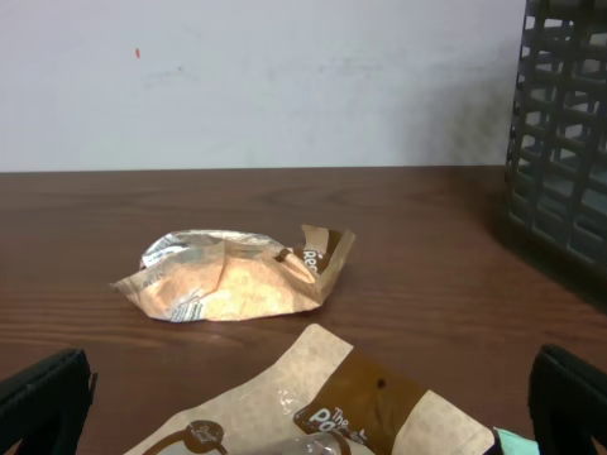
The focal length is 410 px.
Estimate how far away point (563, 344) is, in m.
0.314
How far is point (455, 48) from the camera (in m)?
0.534
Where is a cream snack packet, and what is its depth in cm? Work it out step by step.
Pixel: (219, 276)
Edges: (121, 279), (340, 269)
Span in pixels = √((340 − 121)² + (279 − 269)²) = 219 px
Actual span ≈ 17.5 cm
Depth = focal length × actual span / span in pixels = 410 × 17.5 / 219 = 32.8 cm
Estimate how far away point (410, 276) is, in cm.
39.2
